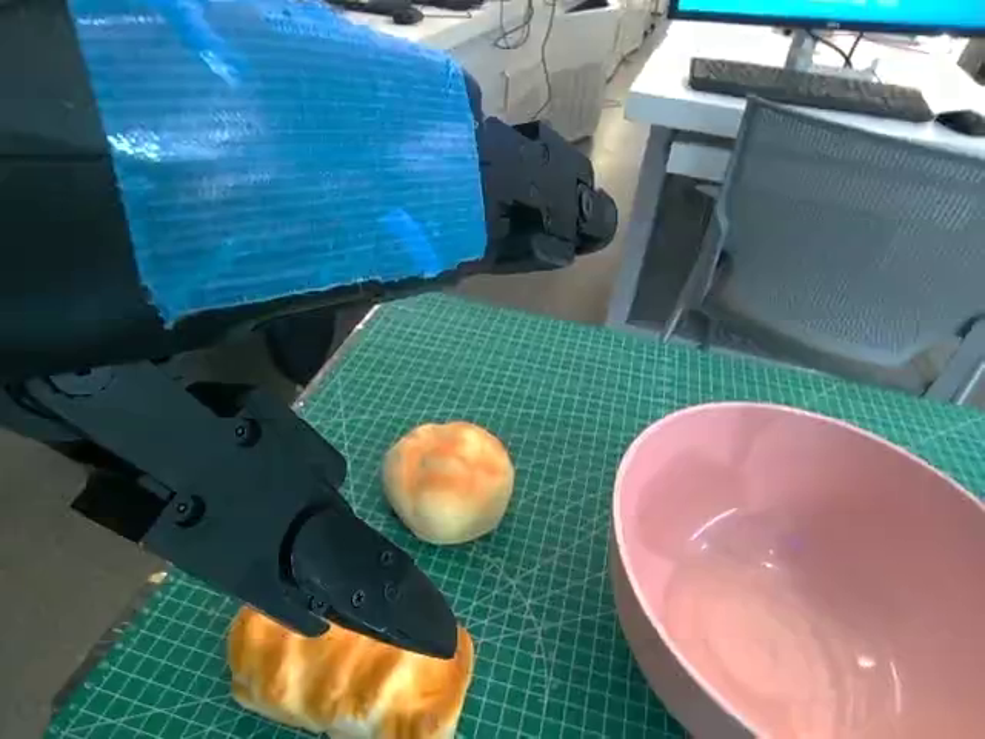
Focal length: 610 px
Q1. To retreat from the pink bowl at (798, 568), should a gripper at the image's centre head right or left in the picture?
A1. left

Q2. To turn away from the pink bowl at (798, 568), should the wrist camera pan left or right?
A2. left

